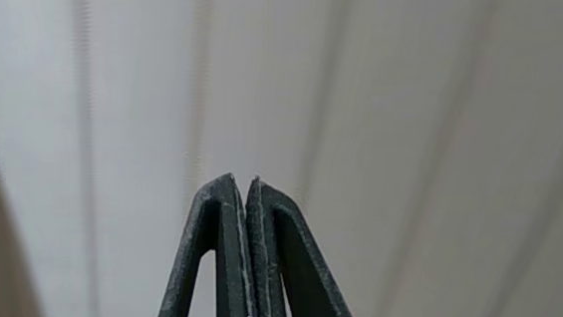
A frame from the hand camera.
viewer distance to the spot at <395, 6>	23.3 inches
the spot at <40, 119> / the spot at <408, 240> distance	17.0 inches
the spot at <495, 313> observed depth	30.6 inches
measured depth of the spot at <73, 279>	32.8 inches
camera depth of the spot at <167, 183>	28.5 inches
